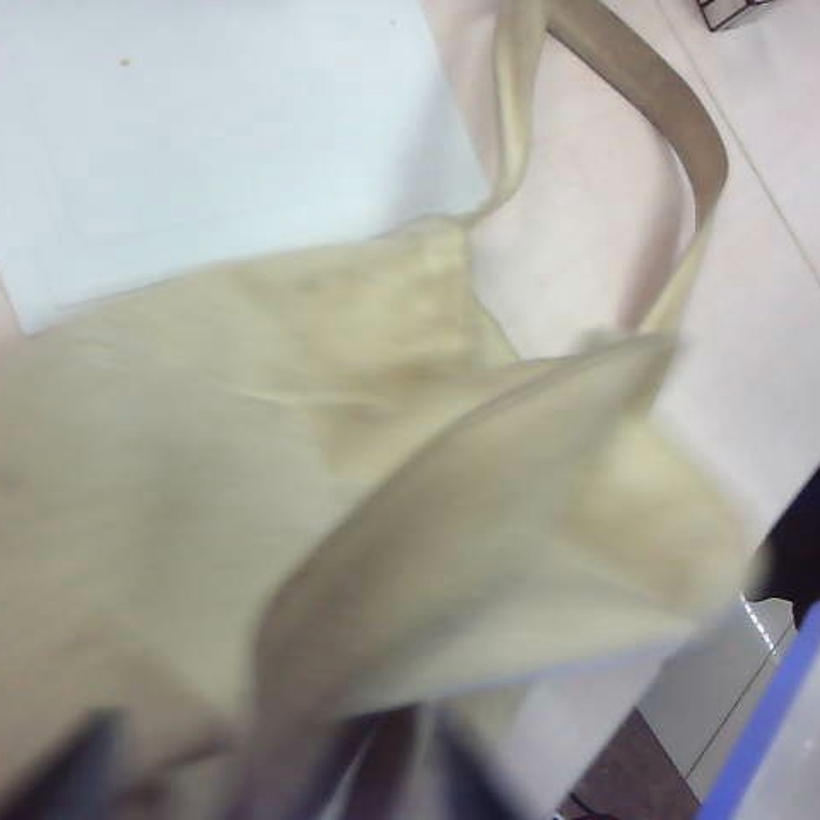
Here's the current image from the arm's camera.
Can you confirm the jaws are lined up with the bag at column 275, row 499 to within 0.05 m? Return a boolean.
false

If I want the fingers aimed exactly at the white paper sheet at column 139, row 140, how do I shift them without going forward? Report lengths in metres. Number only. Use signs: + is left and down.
[0.082, -0.020]

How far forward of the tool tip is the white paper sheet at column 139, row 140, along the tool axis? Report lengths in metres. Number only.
0.277

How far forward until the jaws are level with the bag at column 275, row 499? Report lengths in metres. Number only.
0.188

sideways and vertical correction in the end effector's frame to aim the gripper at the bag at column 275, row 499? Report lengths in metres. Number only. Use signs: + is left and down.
[0.022, 0.101]

